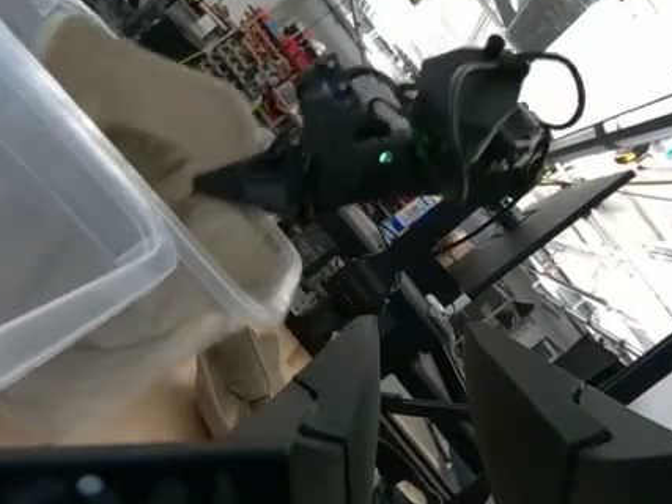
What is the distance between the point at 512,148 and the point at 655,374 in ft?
2.162

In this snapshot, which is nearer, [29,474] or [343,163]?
[29,474]

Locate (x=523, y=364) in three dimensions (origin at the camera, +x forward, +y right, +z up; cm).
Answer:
(8.1, 3.1, -1.8)

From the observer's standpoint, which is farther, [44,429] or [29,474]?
[44,429]

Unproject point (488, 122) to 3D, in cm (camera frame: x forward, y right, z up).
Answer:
(32.0, 9.8, 8.3)

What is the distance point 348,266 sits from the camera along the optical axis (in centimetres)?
78.3

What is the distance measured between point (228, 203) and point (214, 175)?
2.1cm

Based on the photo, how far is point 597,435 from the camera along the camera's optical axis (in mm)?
59

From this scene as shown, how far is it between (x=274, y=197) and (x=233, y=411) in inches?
8.54

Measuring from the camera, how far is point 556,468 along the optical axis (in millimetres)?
63

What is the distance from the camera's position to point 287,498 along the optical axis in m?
0.036

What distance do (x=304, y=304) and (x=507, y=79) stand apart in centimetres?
57.3

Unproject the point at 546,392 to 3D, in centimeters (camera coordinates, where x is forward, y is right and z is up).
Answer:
(7.0, 3.0, -2.0)

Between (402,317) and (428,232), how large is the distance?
507mm

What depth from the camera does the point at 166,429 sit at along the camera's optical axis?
0.383m

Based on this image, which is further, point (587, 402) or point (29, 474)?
point (587, 402)

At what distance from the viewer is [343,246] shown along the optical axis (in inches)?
44.22

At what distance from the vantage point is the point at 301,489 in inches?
1.44

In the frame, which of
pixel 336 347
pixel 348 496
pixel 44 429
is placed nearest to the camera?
pixel 348 496

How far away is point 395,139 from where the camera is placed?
1.117 ft

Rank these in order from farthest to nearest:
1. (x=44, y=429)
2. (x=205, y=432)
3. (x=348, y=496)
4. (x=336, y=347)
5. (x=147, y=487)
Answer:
1. (x=205, y=432)
2. (x=44, y=429)
3. (x=336, y=347)
4. (x=348, y=496)
5. (x=147, y=487)

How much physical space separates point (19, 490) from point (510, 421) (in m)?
0.064

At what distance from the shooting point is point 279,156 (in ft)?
1.158
